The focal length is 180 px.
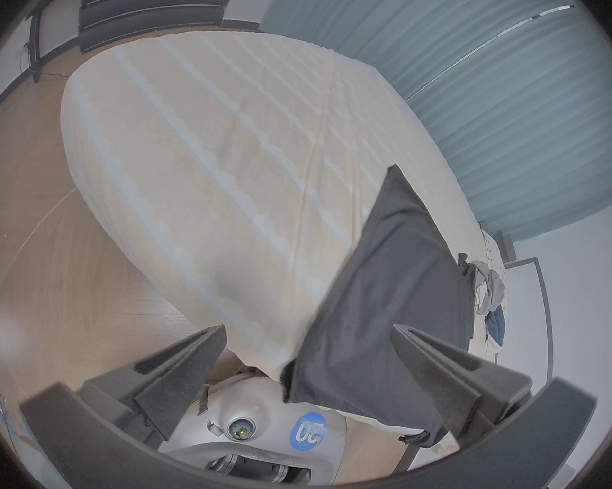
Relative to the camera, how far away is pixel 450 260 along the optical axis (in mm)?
405

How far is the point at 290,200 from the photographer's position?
0.188 m

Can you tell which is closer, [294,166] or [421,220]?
[294,166]

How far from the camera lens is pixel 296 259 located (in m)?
0.174

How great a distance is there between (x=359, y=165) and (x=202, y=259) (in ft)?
0.883

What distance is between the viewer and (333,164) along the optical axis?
240mm

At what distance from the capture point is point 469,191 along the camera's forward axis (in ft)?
3.935

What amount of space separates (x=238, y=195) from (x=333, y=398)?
9.34 inches

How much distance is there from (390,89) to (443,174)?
59.6 cm

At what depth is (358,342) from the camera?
0.606ft

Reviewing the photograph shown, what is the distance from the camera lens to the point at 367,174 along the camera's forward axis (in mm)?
285

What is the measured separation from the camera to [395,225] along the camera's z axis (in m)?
0.283

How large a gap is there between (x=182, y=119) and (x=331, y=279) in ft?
0.773

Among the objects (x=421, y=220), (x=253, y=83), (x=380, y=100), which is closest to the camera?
(x=253, y=83)

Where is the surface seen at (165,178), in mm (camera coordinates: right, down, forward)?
(-120, -56, 125)

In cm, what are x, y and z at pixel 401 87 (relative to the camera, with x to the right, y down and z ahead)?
(73.3, -120.5, 98.9)

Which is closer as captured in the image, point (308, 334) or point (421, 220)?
point (308, 334)

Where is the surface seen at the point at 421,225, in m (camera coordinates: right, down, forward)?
(0.248, -0.040, 0.342)

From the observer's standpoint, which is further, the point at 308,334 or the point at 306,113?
the point at 306,113

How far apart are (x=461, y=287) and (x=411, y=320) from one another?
1.148ft

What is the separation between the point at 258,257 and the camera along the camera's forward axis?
0.509 ft

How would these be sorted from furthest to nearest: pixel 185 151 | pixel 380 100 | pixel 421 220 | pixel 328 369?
pixel 380 100, pixel 421 220, pixel 328 369, pixel 185 151

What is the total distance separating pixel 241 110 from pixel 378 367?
363 mm
